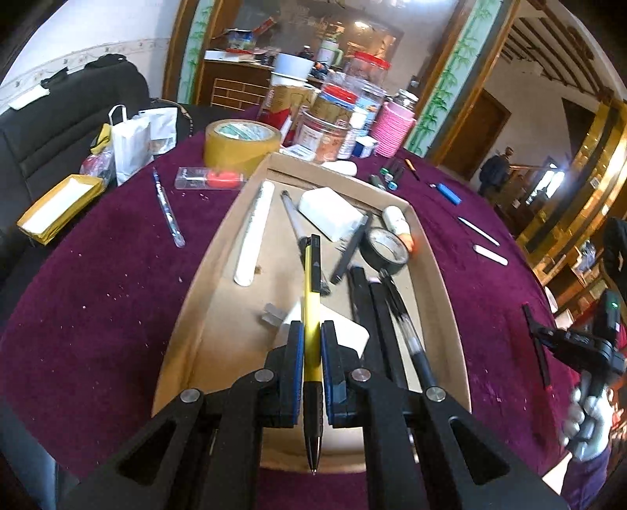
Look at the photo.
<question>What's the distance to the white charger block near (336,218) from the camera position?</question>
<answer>24.4 cm.</answer>
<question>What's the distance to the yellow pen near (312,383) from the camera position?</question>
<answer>9.8 cm.</answer>
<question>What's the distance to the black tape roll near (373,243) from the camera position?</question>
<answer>27.0 cm.</answer>
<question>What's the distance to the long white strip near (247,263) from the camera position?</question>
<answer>19.2 cm.</answer>
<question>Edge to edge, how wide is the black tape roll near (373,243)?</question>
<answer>5.4 cm.</answer>
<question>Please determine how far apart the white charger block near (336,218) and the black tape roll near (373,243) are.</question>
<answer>5.7 cm.</answer>
